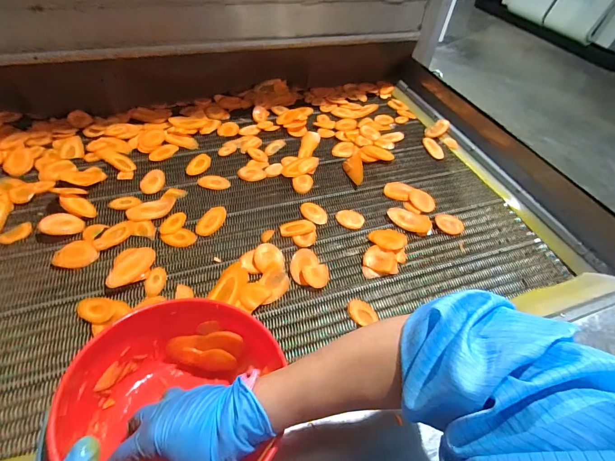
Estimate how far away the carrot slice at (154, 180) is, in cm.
67.5
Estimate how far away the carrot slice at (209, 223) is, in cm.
61.3
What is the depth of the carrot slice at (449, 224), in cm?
64.5
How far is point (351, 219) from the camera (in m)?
0.633
